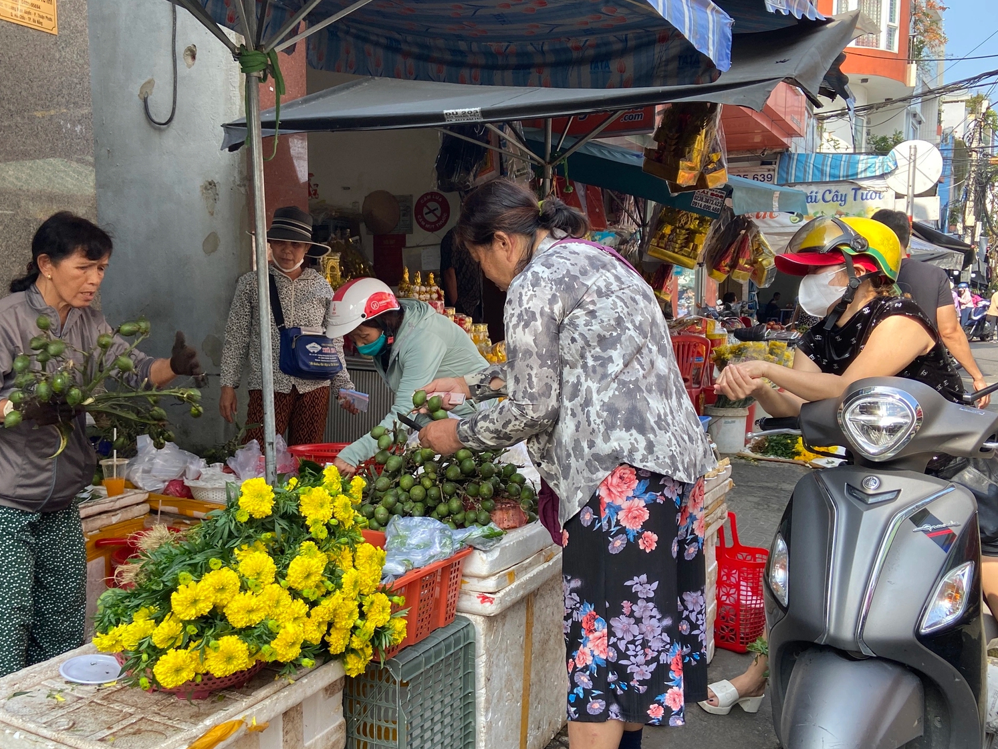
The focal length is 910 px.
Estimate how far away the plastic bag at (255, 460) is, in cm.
412.9
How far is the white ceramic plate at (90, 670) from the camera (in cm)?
215.0
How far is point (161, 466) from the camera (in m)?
4.09
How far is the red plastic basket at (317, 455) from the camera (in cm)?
391.8
